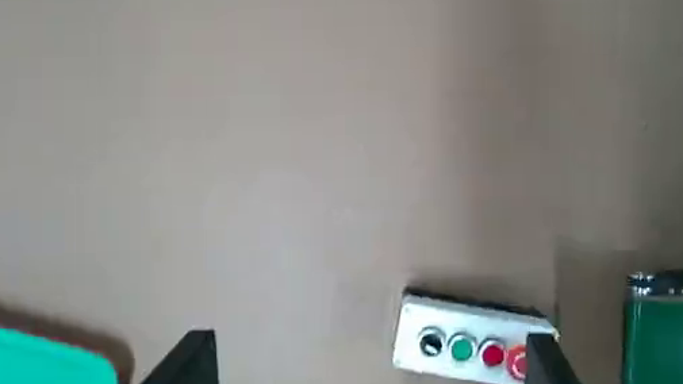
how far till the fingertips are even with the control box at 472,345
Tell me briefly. Around 37.8 centimeters to go.
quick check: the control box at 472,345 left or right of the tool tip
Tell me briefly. Right, that's it.
